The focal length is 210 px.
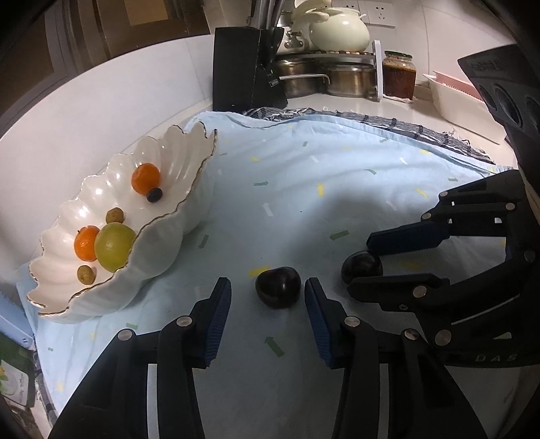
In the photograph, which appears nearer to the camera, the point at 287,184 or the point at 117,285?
the point at 117,285

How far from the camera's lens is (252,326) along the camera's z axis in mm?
124

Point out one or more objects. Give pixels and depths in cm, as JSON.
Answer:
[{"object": "pale blue cloth", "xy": [338, 176], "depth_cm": 20.4}, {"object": "black knife block", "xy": [246, 67], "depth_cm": 32.3}, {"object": "white scalloped bowl", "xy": [175, 215], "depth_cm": 11.9}]

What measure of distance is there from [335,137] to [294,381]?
0.935 feet

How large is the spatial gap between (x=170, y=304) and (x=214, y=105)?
45.6 centimetres

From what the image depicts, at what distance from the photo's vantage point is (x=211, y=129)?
1.191ft

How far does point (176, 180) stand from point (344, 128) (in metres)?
0.245

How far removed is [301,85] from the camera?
458 mm

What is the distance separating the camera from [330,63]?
387 mm

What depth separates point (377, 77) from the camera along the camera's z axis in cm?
34.1

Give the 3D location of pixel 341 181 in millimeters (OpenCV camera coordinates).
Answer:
(75, -48, 197)

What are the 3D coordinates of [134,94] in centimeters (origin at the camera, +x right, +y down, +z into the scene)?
(-25.4, -25.8, 27.2)

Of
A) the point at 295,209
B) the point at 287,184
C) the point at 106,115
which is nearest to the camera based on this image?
the point at 295,209

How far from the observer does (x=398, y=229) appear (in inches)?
4.58

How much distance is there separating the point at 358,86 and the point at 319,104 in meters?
0.137

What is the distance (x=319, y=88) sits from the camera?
1.592ft

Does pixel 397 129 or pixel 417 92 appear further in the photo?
pixel 417 92

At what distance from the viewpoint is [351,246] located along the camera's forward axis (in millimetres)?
147
